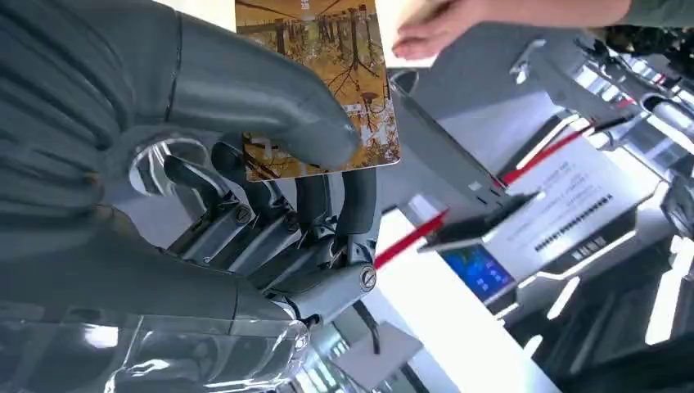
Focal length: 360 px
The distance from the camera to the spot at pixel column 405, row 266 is 3.58 m.
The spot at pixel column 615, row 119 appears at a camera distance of 2.68 m.
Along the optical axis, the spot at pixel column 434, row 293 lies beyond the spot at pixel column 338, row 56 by 3.36 m.
